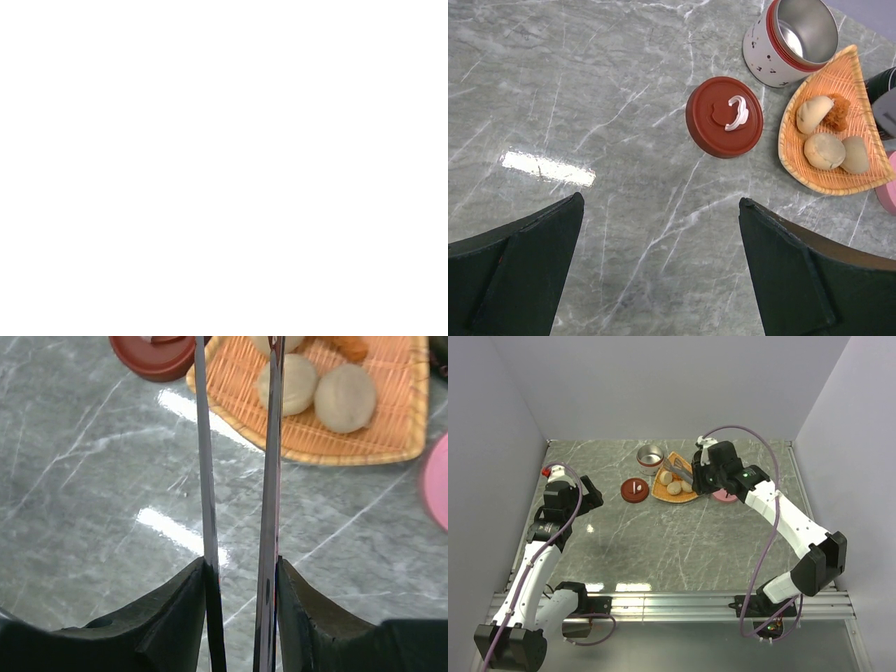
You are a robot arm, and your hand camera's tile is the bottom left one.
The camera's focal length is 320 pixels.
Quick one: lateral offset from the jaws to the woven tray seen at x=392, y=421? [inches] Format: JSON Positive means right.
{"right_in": 5.3}
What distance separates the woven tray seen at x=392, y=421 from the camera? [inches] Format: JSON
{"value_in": 11.7}
